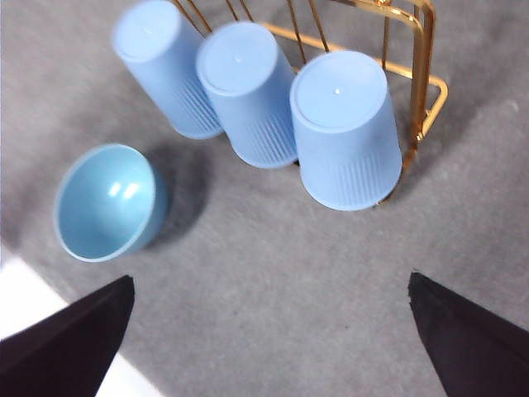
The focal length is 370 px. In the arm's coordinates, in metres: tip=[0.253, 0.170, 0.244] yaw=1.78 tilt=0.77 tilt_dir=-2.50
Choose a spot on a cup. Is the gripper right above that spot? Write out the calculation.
Cup: at (340, 99)
Spot straight below the gripper: (366, 307)
Offset right in the image: about 0.013 m (as if seen from straight overhead; perspective puts the point's pixel left of the landing spot)
Offset up in the image: about 0.110 m
Image right, in the arm's axes = (cos(yaw), sin(yaw)) = (cos(1.78), sin(1.78)) = (-0.208, 0.978)
Image up, in the arm's axes = (-sin(yaw), cos(yaw)) = (-0.978, -0.208)
Move = offset right * image right + offset up * image up = 0.013 * (-0.208, 0.978) + 0.110 * (-0.978, -0.208) = (-0.110, -0.010) m
Goal = tip + move = (0.253, 0.170) + (-0.110, -0.010) = (0.143, 0.160) m
Distance to move = sqrt((-0.110)^2 + (-0.010)^2) = 0.110 m
Lined up (within 0.02 m)? 0.110 >= 0.02, so no
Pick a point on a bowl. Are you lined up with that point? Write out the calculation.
Bowl: at (111, 202)
Spot straight below the gripper: (366, 307)
Offset right in the image: about -0.267 m
Offset up in the image: about 0.112 m
Image right, in the arm's axes = (cos(yaw), sin(yaw)) = (cos(1.78), sin(1.78)) = (-0.208, 0.978)
Image up, in the arm's axes = (-sin(yaw), cos(yaw)) = (-0.978, -0.208)
Move = offset right * image right + offset up * image up = -0.267 * (-0.208, 0.978) + 0.112 * (-0.978, -0.208) = (-0.054, -0.284) m
Goal = tip + move = (0.253, 0.170) + (-0.054, -0.284) = (0.199, -0.114) m
Distance to move = sqrt((-0.054)^2 + (-0.284)^2) = 0.289 m
Lined up (within 0.02 m)? 0.289 >= 0.02, so no
